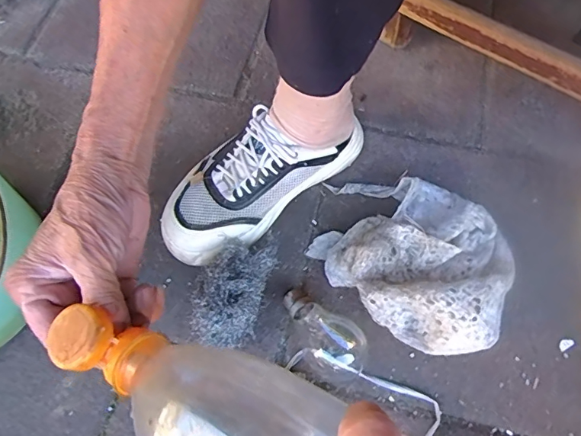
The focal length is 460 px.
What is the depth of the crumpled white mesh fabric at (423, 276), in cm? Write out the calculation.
Edges: (305, 254), (511, 254)
True span ≈ 20.7 cm
Span in the image = 511 - 305 = 206 px
Distance = focal length * true span / span in the image = 460 * 20.7 / 206 = 46.2 cm
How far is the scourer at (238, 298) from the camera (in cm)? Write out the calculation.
Edges: (270, 235), (234, 348)
True span ≈ 11.6 cm
Span in the image = sqrt((270 - 234)^2 + (348 - 235)^2) = 119 px
Distance = focal length * true span / span in the image = 460 * 11.6 / 119 = 44.8 cm
